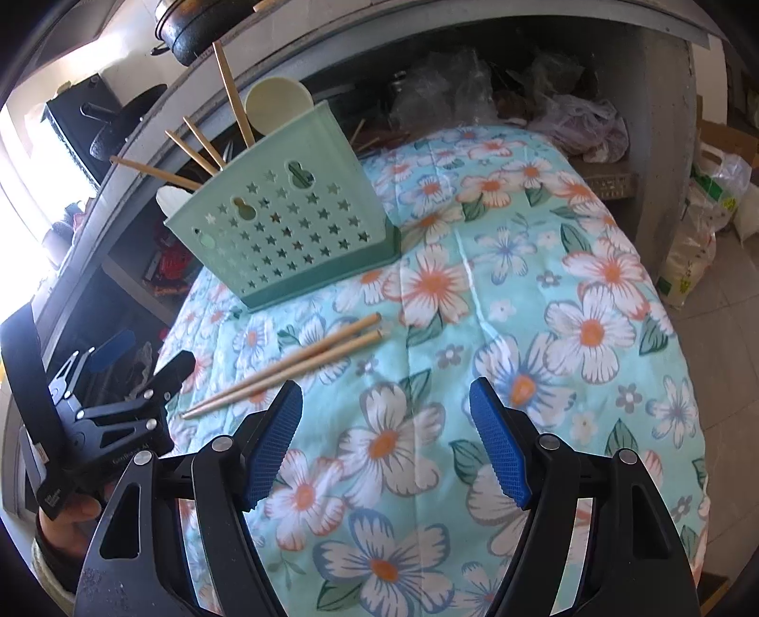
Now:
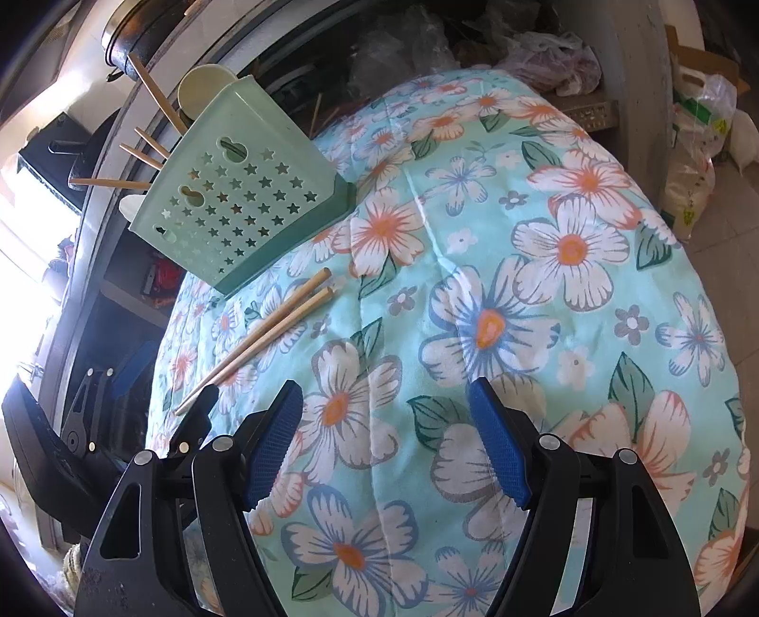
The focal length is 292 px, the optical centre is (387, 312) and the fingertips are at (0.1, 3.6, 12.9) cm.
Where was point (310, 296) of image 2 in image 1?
[358, 336]
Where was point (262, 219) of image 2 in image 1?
[310, 247]
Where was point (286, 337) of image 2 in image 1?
[328, 369]
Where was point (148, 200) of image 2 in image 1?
[194, 200]
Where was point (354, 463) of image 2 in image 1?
[400, 492]
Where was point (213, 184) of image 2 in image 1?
[269, 203]
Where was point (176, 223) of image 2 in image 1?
[218, 230]
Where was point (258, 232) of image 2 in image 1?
[302, 258]
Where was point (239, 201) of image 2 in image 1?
[292, 226]
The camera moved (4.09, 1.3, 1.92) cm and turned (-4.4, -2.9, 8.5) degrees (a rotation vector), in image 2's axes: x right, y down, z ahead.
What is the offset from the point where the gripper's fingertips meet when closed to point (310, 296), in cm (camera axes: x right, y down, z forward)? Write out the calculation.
Same point in image 1: (358, 336)
Lens distortion: small
Corrected for the turn = (358, 336) rotated by (4.4, 2.9, -8.5) degrees = (375, 316)
Shift in x = 375 - 310 = 65 px
Pixels from centre = 375 - 387 = -12 px
Depth = (focal length * move right - pixels from centre * move ahead) / shift = (292 * 4.09 - (-12) * 1.92) / 65 = (1194.28 - (-23.04)) / 65 = 1217.32 / 65 = 18.7 cm
Right of the camera ~ -5.1 cm
Down from the camera ~ -1.0 cm
Offset = (right, down, depth) - fingertips = (-5.1, -1.0, 18.7) - (0.1, 3.6, 12.9) = (-5.2, -4.6, 5.8) cm
Would closing now pinch that exact spot? no
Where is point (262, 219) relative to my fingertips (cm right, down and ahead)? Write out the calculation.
Same point in image 1: (310, 247)
Lens distortion: too large to triangulate
Estimated depth ~ 21.4 cm
Right of the camera ~ -10.2 cm
Down from the camera ~ -7.5 cm
Offset = (right, down, depth) - fingertips = (-10.2, -7.5, 21.4) - (0.1, 3.6, 12.9) = (-10.3, -11.1, 8.5) cm
Would closing now pinch that exact spot? no
